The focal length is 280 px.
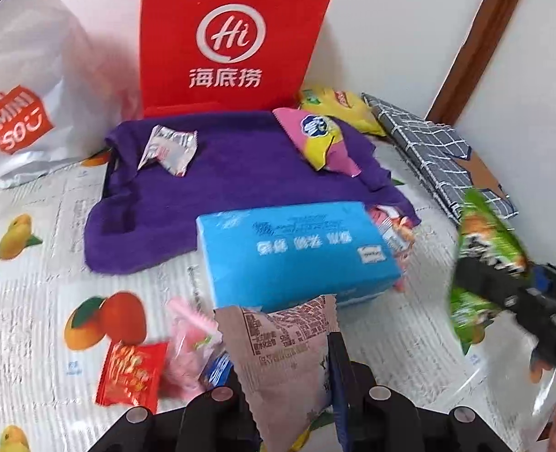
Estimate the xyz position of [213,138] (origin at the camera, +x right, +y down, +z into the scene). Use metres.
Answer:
(-0.090, -0.125, 0.376)

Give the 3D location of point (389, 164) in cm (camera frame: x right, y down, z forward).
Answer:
(18.1, -10.7, 43.5)

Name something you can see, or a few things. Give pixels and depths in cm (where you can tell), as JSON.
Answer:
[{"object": "yellow chip bag", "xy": [336, 109], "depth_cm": 44.8}, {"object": "purple towel", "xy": [235, 166], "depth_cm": 34.5}, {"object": "white fruit-print plastic tablecloth", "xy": [29, 308]}]

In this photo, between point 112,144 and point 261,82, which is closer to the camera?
point 112,144

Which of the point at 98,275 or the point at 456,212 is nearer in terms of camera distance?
the point at 98,275

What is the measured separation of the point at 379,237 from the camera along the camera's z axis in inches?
9.22

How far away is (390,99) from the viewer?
0.58 meters

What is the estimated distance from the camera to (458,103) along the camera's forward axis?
570 millimetres

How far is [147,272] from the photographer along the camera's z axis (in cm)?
23.3

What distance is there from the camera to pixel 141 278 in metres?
0.23

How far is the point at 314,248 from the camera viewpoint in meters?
0.21

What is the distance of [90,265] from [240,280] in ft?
0.51

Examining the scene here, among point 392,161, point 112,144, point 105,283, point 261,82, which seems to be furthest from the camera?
point 392,161

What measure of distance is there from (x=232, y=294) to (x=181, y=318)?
0.132 feet

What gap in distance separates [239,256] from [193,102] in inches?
10.50

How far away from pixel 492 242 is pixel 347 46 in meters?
0.50

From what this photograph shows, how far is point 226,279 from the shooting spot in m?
0.18

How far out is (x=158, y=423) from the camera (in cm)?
6.1
